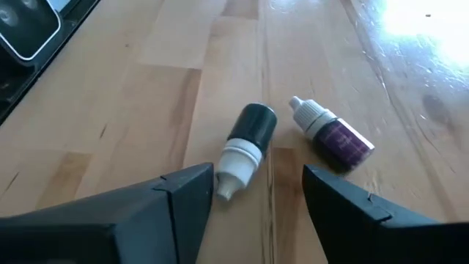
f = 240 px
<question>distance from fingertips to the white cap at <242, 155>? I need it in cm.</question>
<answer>1.3 centimetres</answer>
